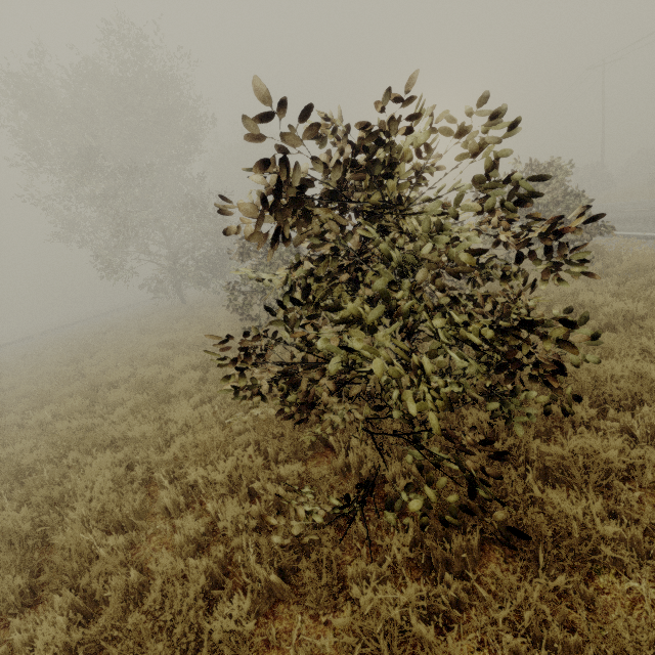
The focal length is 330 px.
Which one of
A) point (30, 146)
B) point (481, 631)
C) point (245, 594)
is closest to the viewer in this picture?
point (481, 631)

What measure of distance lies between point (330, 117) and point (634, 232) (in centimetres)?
1493

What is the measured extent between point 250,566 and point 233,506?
682 millimetres

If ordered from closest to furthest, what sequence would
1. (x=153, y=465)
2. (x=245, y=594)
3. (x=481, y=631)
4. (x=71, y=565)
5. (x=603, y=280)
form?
1. (x=481, y=631)
2. (x=245, y=594)
3. (x=71, y=565)
4. (x=153, y=465)
5. (x=603, y=280)

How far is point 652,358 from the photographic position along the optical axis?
4.62 metres

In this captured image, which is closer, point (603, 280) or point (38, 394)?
point (603, 280)

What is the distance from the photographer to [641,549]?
2.53 meters

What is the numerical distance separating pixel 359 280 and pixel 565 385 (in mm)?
2994

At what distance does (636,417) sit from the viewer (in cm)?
359

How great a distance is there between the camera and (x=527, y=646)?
82.7 inches

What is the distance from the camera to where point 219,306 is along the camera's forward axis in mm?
20719

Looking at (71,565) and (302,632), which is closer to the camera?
(302,632)

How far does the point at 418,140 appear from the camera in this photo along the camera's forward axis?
7.16 feet

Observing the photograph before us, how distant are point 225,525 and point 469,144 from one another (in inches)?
162

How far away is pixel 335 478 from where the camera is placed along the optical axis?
12.7 ft

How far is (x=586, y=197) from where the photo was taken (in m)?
9.48

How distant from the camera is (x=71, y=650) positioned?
2.83 metres

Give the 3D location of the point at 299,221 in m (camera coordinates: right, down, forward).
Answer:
(-0.19, -0.72, 2.21)

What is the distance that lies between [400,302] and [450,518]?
181 centimetres

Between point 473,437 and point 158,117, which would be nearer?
point 473,437
